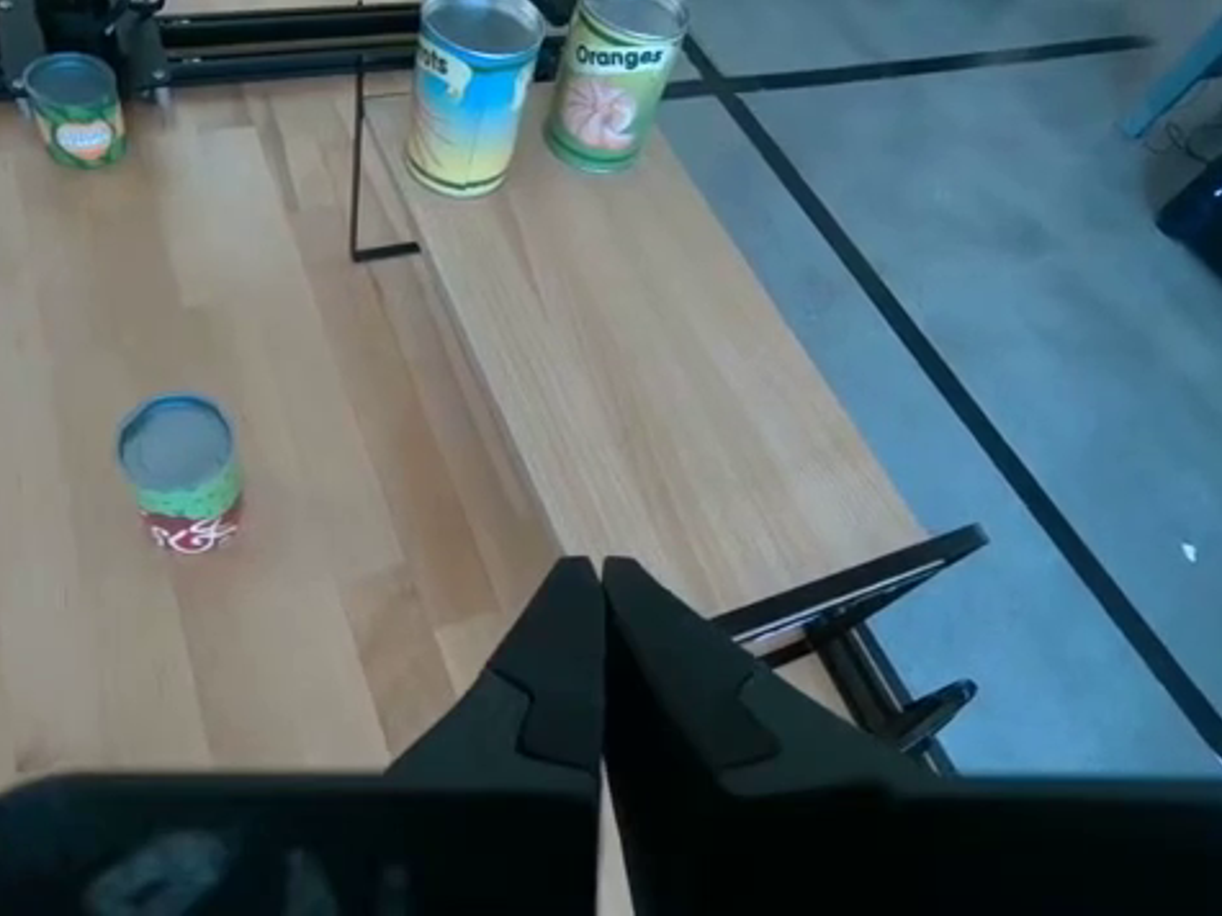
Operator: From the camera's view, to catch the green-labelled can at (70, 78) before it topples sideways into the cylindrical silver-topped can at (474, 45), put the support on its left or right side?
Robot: right
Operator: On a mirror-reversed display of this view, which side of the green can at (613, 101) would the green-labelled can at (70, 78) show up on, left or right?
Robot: right
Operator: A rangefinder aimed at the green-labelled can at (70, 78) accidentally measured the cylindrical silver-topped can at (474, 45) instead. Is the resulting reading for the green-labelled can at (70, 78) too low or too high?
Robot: too low
